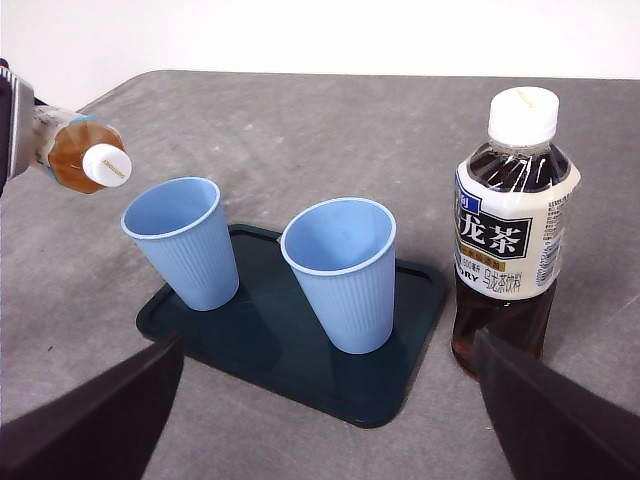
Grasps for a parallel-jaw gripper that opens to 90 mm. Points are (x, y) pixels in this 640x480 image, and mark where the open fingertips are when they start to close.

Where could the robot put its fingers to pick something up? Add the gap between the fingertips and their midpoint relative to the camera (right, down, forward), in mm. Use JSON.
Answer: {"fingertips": [[138, 262], [224, 205]], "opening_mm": 90, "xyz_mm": [-127, -6, 397]}

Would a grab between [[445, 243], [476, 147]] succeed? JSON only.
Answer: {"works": false, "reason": "slips"}

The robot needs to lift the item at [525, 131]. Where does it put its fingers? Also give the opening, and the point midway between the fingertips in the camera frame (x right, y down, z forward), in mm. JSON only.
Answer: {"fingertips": [[453, 156], [587, 170]], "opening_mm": 62, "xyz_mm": [94, -38, 226]}

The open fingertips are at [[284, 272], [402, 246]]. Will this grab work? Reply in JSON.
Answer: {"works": true}

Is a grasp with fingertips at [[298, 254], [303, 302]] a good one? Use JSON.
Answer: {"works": false, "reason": "finger_hits_object"}

